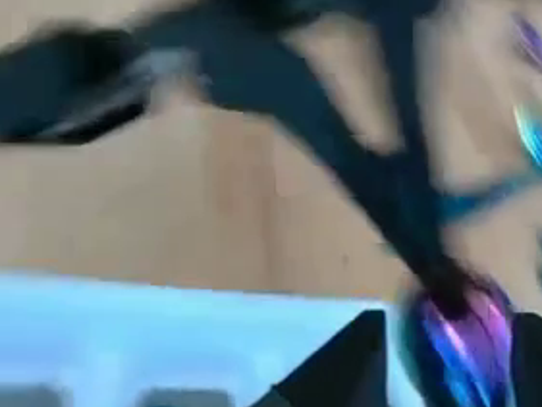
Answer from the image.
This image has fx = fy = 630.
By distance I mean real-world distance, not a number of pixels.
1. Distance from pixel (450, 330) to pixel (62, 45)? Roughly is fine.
~0.12m
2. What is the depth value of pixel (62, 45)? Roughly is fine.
~0.17m
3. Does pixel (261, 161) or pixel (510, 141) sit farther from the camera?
Pixel (510, 141)
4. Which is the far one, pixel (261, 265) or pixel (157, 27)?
Pixel (261, 265)
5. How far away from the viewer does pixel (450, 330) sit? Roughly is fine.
~0.15m
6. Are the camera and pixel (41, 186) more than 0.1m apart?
Yes
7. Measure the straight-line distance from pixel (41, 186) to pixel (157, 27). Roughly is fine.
~0.14m
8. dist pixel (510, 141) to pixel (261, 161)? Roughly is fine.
~0.18m
